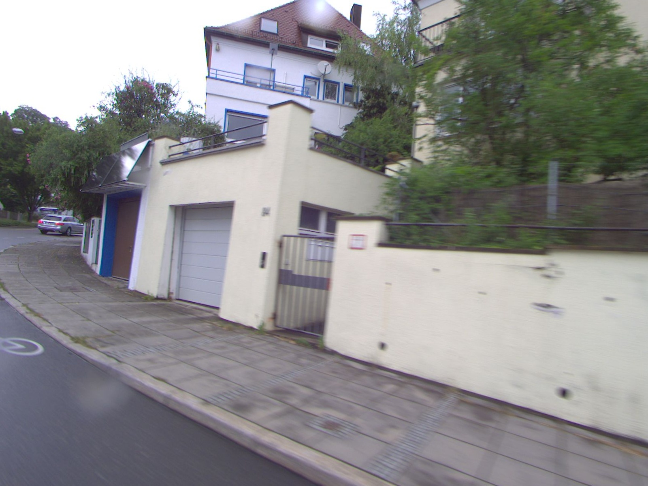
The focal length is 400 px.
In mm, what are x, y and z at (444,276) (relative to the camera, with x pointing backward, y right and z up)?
(-4856, 1478, -401)

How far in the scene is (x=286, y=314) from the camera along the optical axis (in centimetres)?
678

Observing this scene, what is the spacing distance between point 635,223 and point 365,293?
10.5 ft

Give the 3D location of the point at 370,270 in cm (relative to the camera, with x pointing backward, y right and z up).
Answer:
(-541, 64, -36)

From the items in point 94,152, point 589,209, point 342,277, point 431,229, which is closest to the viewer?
point 589,209

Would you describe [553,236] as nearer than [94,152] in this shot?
Yes

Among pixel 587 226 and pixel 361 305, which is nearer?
pixel 587 226

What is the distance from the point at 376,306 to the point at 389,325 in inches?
11.7

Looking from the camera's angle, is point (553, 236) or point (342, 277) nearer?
point (553, 236)

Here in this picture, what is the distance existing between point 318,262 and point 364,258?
194cm

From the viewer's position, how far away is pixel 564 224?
14.8 ft

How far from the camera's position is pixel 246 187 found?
7277 millimetres

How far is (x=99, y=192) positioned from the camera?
1157 centimetres

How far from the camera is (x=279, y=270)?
663 cm

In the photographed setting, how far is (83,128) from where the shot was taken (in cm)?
1312

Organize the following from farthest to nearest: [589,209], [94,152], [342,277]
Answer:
[94,152] > [342,277] > [589,209]

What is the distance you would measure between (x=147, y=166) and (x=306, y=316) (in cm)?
567

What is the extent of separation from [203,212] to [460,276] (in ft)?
19.5

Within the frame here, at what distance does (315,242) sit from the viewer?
7212 mm

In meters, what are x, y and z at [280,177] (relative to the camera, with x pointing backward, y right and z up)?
(-6.71, -0.71, 1.05)

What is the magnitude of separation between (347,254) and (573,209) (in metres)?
2.85

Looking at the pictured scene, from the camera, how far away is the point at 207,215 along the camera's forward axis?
869 cm

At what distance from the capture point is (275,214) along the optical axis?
6660mm
